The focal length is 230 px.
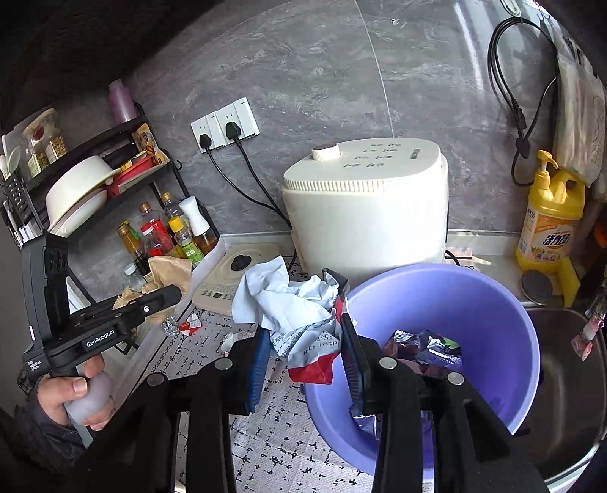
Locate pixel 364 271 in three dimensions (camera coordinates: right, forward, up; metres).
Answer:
(0.066, 0.250, -0.013)

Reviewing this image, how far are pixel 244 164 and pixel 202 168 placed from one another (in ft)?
0.443

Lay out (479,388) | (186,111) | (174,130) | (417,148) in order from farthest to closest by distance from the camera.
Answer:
(174,130), (186,111), (417,148), (479,388)

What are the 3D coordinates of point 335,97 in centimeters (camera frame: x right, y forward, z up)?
(5.6, 33.1, 28.2)

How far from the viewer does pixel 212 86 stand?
37.0 centimetres

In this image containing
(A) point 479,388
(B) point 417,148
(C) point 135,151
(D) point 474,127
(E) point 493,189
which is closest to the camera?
(A) point 479,388

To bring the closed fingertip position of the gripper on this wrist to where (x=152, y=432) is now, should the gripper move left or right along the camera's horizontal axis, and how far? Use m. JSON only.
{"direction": "left", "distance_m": 0.044}

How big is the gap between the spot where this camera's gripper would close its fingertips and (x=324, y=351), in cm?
3.1

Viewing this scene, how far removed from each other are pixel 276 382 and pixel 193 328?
9.73 inches

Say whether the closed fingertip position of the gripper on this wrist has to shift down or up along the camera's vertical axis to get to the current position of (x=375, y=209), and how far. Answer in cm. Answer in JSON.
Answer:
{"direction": "up", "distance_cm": 8.3}

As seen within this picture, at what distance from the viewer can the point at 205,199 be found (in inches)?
23.58

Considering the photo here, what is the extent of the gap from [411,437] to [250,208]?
57.5 centimetres

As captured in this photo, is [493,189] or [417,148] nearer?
[417,148]

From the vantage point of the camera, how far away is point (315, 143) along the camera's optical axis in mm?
405

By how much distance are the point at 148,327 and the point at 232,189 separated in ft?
1.362

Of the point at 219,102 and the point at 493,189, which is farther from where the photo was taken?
the point at 219,102

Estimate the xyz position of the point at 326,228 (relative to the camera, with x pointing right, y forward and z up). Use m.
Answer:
(0.024, 0.244, 0.033)

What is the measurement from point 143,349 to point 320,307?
52.0cm

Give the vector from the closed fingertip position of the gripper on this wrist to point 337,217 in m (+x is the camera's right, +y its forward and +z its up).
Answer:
(0.032, 0.097, 0.078)

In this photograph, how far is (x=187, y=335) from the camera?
1.492 ft

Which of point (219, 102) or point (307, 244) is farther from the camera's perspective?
point (219, 102)

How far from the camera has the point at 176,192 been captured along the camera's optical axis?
60.6 centimetres

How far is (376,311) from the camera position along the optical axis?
0.231m

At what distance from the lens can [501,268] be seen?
0.348 metres

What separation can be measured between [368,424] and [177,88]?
2.396 ft

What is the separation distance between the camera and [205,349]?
0.415 metres

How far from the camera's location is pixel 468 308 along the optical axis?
0.189 metres
